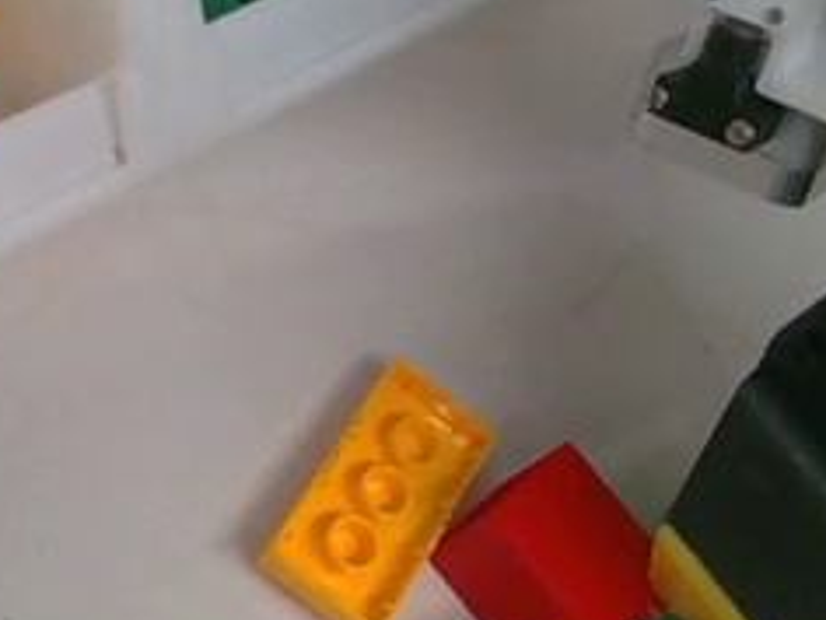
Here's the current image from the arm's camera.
Is the yellow brick at column 362, row 530 skinnier than 70 mm?
Options: No | Yes

Yes

To reach the yellow brick at column 362, row 530, does the red lego at column 551, row 558 need to go left or right, judging by the image?
Options: left | right

left

